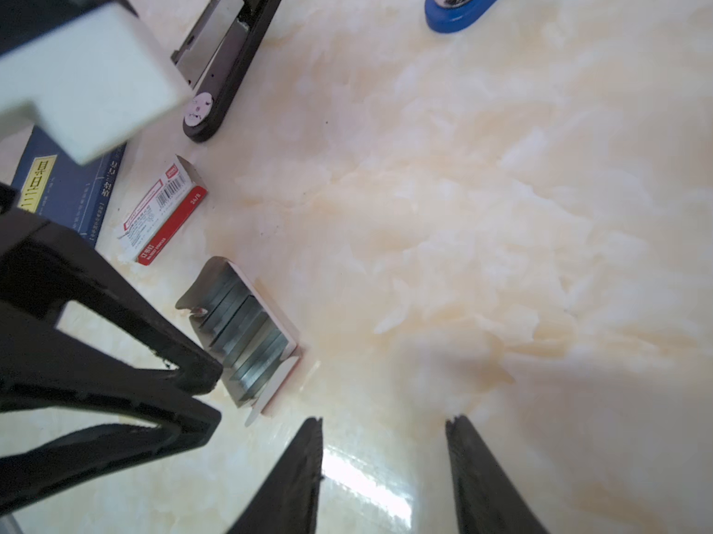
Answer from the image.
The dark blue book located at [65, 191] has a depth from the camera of 11.1 in.
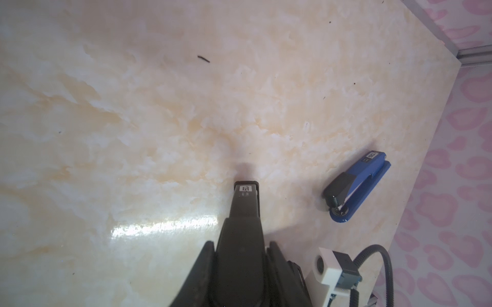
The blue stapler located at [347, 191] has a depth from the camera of 12.0 in.
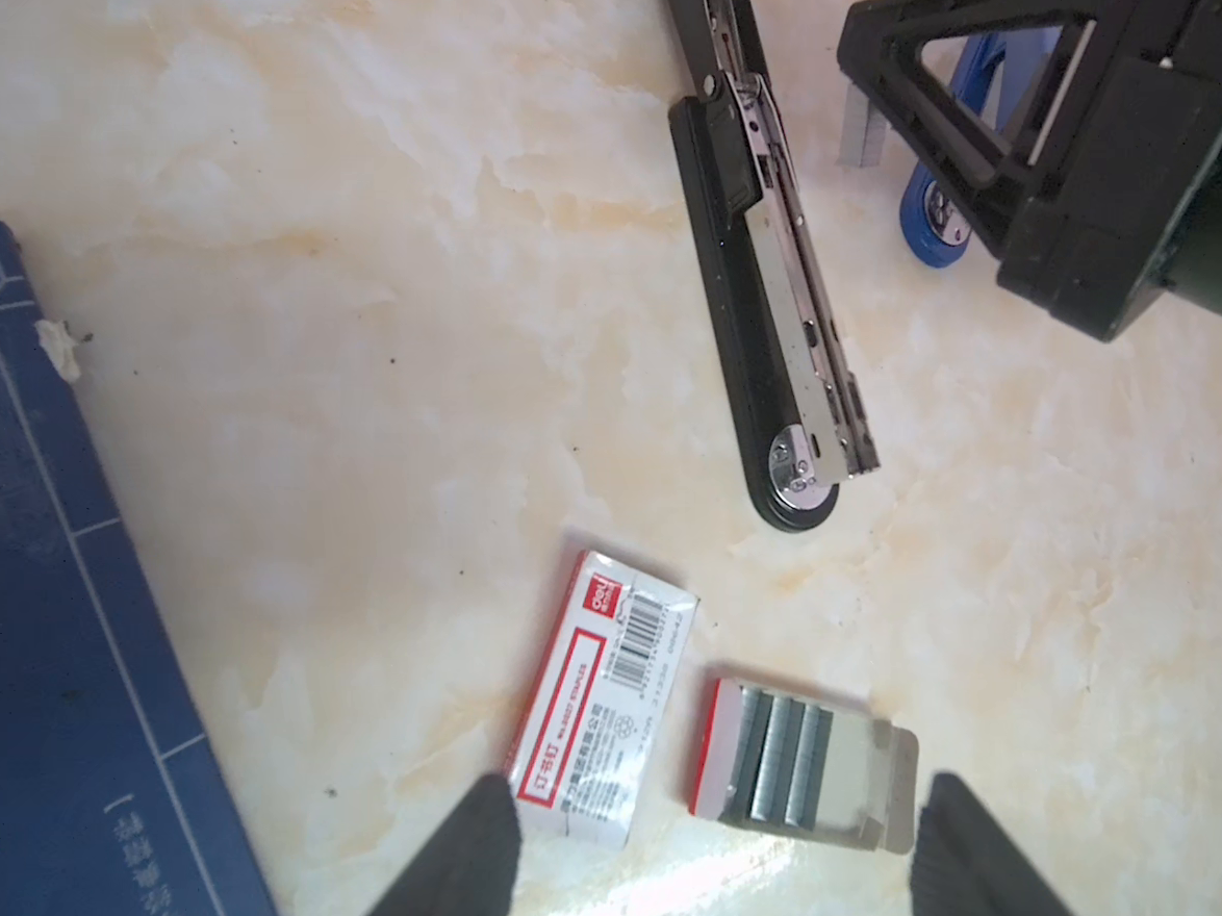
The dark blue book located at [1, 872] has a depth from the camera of 5.4 in.
